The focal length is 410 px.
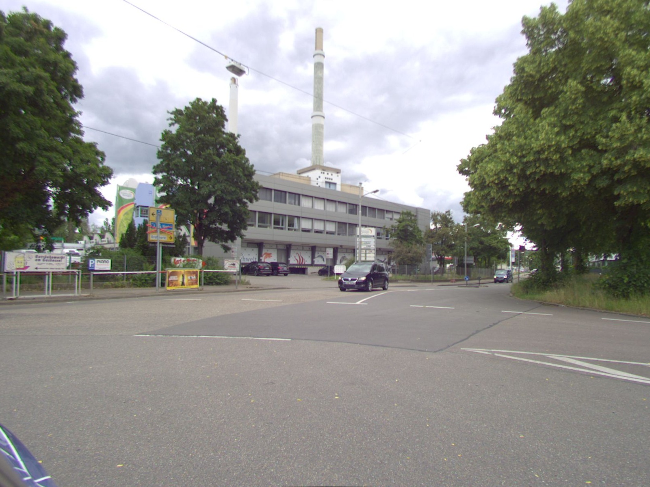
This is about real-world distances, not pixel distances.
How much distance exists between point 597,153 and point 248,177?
62.3 ft

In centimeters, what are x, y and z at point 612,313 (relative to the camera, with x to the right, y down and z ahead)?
(1008, 239, 1410)

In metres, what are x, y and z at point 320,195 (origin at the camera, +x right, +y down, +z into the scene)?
(-0.67, -6.83, 59.26)

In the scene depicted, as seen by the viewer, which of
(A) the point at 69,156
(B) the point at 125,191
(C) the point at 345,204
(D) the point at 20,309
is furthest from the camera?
(C) the point at 345,204

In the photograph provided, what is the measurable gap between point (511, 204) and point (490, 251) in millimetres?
60271

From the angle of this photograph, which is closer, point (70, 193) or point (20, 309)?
point (20, 309)

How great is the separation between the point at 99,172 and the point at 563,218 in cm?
2366

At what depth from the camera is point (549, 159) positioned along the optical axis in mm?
15099

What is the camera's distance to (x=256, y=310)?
11923 mm

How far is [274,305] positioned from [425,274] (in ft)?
124

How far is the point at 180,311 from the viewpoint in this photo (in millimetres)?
11501

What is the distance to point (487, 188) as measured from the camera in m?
18.0

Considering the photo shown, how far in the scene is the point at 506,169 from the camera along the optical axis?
15.9 m

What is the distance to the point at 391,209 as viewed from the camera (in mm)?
71687

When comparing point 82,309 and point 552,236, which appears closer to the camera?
point 82,309

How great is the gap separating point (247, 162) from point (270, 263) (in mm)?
31478

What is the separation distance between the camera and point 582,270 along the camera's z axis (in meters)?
50.7

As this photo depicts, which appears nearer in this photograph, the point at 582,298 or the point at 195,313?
the point at 195,313

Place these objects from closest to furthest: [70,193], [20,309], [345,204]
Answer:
1. [20,309]
2. [70,193]
3. [345,204]

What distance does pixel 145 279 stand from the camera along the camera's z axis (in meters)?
21.1

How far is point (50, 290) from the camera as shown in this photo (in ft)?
47.9

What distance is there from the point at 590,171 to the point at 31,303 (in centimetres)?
2048

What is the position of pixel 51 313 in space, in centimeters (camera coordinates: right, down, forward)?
(-698, 175, 1046)
